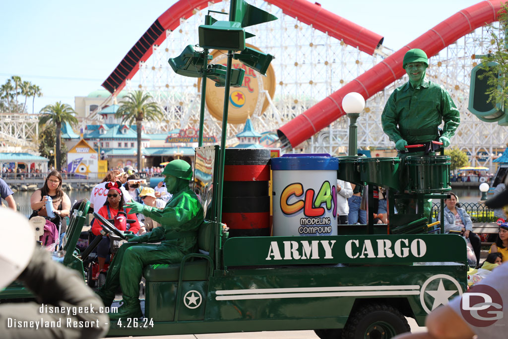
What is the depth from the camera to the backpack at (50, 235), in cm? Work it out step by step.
Opposite edges: (46, 219), (46, 247)
True span across the view ≈ 31.4 cm
Span in pixels = 247 − 219 = 28 px
Focal length ≈ 520 px
Depth = focal length × true span / span in pixels = 520 × 31.4 / 28 = 583.1 cm
